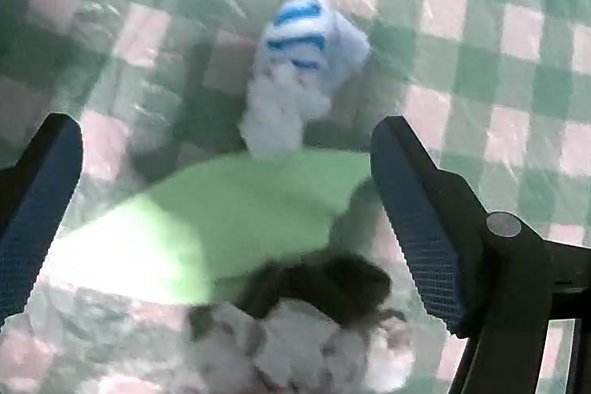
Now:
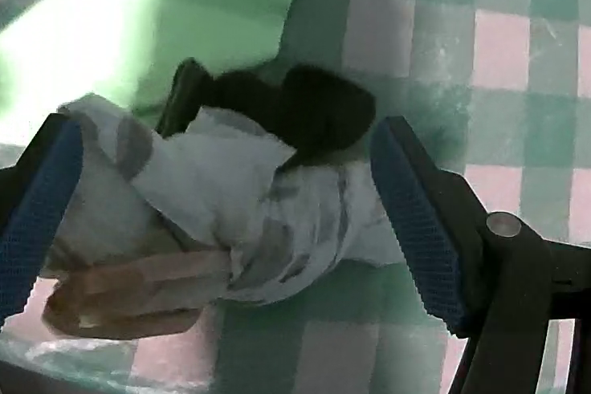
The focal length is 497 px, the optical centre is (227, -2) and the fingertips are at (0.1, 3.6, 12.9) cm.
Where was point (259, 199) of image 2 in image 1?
[314, 356]
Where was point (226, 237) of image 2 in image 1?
[292, 379]
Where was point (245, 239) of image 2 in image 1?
[306, 385]
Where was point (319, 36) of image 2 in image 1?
[358, 232]
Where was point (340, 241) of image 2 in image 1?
[359, 380]
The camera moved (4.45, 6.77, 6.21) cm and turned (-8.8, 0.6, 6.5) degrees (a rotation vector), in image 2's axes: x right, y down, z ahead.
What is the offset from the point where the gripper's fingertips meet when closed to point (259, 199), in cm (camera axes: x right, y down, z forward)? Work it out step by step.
In image 1: (314, 356)
Lens distortion: too large to triangulate
Depth ≈ 13.1 cm
Right of the camera ≈ 0.9 cm
Down from the camera ≈ 5.6 cm
Offset = (right, down, depth) − fingertips = (0.9, 5.6, 13.1) − (0.1, 3.6, 12.9) = (0.8, 2.0, 0.2) cm
Between the fingers? no
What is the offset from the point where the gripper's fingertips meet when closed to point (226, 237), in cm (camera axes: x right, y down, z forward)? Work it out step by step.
In image 1: (292, 379)
Lens distortion: too large to triangulate
Depth ≈ 12.1 cm
Right of the camera ≈ 0.0 cm
Down from the camera ≈ 6.3 cm
Offset = (right, down, depth) − fingertips = (0.0, 6.3, 12.1) − (0.1, 3.6, 12.9) = (-0.1, 2.7, -0.8) cm
Between the fingers? no
